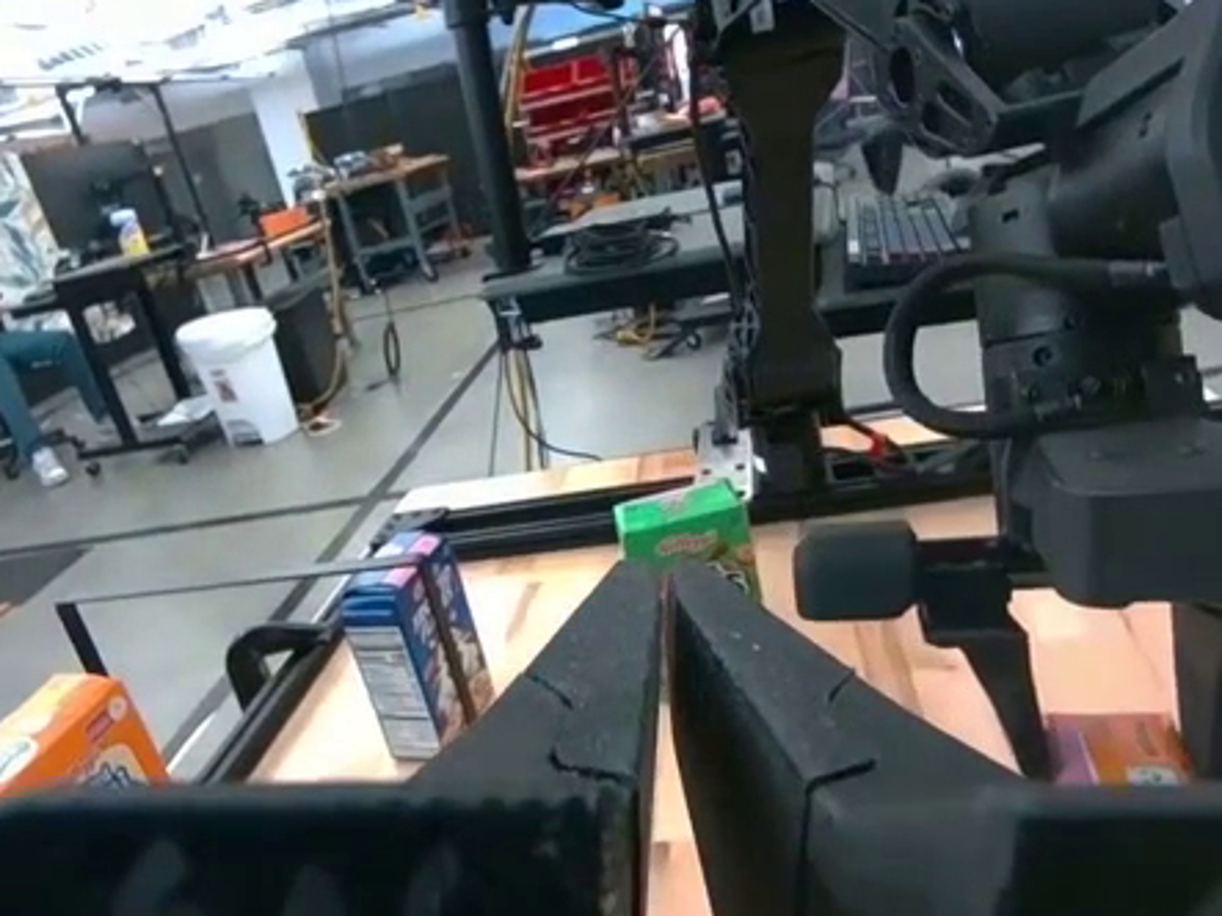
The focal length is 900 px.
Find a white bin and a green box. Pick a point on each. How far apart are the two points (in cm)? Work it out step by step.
White bin: at (230, 337), depth ≈ 407.6 cm
Green box: at (685, 525), depth ≈ 51.2 cm
Difference across the image ≈ 173.4 cm
Depth difference = 407.6 − 51.2 = 356.4 cm
Straight-line distance = √(difference across the image² + depth difference²) = √(173.4² + 356.4²) = 396.3 cm
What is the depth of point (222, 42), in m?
5.210
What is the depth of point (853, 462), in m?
0.738
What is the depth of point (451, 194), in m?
5.774
